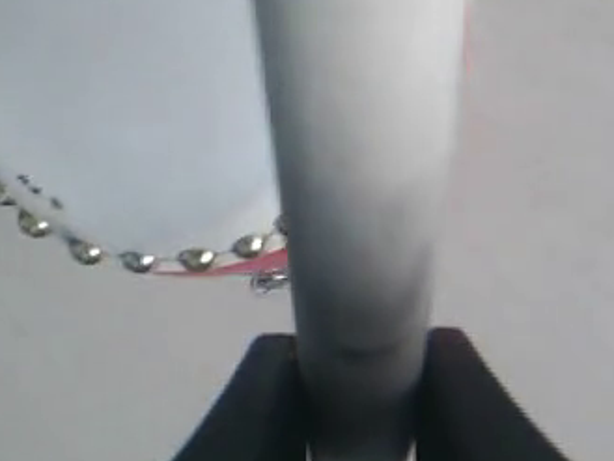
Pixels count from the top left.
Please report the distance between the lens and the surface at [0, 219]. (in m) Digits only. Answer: 0.347
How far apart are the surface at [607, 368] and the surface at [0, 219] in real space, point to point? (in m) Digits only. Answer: 0.220
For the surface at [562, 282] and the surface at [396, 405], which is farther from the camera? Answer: surface at [562, 282]
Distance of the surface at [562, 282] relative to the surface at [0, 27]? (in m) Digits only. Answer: 0.185
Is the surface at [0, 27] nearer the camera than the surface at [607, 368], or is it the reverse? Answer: surface at [0, 27]
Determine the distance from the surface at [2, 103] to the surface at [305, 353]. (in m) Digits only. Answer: 0.138
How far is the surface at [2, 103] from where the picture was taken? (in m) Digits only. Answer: 0.217
